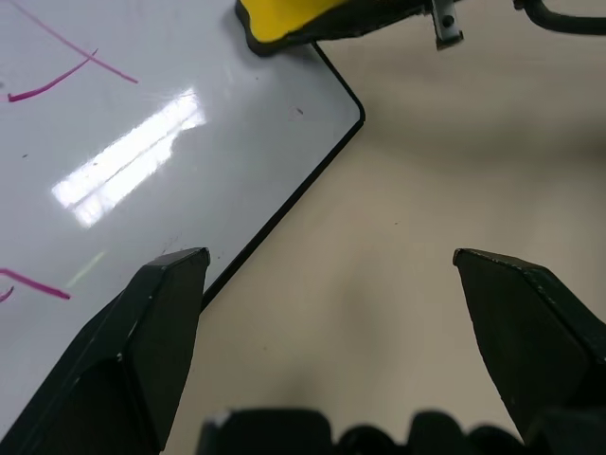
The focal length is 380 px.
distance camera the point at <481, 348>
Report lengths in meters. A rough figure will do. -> about 0.09 meters
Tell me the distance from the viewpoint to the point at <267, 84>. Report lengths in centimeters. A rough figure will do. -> about 21 centimeters
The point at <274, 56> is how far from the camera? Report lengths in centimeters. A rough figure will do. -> about 21 centimeters
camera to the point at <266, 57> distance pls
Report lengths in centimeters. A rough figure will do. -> about 21 centimeters
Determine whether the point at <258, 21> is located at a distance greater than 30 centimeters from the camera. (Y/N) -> N
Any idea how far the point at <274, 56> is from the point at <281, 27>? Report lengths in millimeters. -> about 23 millimeters
